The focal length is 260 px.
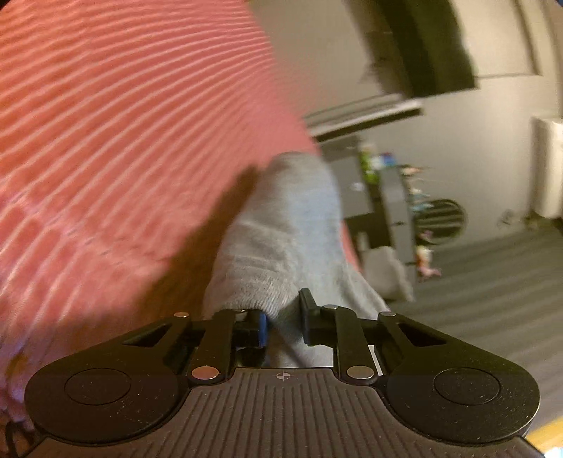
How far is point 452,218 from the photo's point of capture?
2086 mm

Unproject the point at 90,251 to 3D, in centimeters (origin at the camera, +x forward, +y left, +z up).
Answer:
(11.3, 10.4, -0.8)

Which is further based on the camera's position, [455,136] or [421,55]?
[455,136]

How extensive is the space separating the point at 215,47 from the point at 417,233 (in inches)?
94.80

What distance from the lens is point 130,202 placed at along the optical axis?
0.144 meters

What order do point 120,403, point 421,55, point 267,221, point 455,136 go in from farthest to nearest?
point 455,136
point 421,55
point 267,221
point 120,403

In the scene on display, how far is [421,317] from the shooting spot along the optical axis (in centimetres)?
179.7

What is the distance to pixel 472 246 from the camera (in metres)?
2.139

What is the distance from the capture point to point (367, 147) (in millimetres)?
1798

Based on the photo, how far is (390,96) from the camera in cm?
164.6

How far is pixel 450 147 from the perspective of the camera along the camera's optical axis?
1734 mm

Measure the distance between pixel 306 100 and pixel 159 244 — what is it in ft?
6.482

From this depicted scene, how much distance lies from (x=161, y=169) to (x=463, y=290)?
92.47 inches

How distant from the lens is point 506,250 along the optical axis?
1850mm

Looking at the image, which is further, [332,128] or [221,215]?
[332,128]

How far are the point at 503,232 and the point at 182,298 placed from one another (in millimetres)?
3025

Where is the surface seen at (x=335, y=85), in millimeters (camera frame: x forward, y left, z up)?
(1704, -386, 1134)

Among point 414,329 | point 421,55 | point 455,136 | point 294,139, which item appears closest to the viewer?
point 414,329

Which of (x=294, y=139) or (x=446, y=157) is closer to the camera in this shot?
(x=294, y=139)

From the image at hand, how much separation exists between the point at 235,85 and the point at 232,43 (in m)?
0.082

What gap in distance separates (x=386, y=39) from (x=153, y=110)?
6.596ft

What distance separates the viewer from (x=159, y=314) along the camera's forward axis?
150 mm

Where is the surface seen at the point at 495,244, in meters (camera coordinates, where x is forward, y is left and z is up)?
(1.977, -2.113, -0.079)
